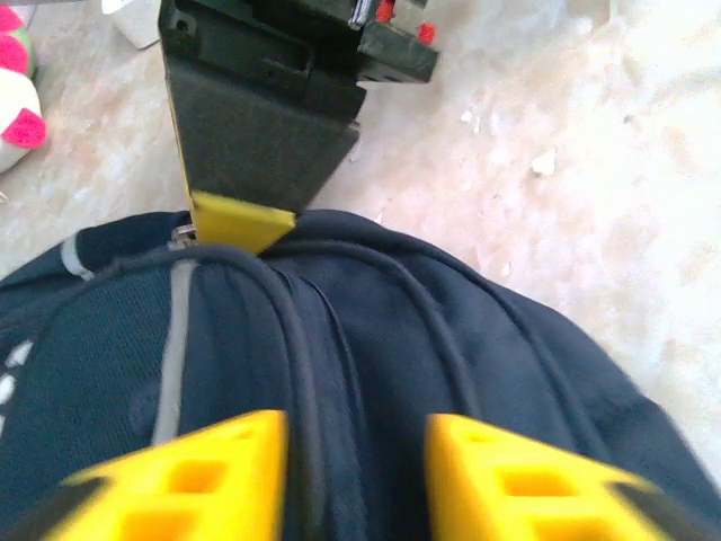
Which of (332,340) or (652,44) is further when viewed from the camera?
(652,44)

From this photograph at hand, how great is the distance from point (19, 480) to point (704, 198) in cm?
29.5

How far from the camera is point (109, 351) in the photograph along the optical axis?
0.148 meters

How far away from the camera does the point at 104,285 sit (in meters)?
0.160

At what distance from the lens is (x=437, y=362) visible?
0.441 ft

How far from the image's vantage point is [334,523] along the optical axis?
0.102m

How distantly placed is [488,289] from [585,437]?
0.057m

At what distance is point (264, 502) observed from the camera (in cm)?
8.1

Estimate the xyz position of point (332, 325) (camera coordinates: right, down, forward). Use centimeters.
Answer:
(-0.6, 1.6, 14.0)

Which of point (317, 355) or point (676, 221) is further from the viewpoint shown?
point (676, 221)

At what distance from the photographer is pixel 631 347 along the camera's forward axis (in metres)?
0.195

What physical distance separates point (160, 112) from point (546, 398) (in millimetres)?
389

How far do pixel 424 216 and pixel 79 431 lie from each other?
0.629 ft

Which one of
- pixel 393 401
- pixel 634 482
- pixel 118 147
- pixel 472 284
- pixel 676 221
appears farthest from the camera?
pixel 118 147

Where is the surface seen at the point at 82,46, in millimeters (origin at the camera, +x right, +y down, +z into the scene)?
(-302, -254, 490)

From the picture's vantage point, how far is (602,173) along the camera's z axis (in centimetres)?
22.4

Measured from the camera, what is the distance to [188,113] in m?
0.123
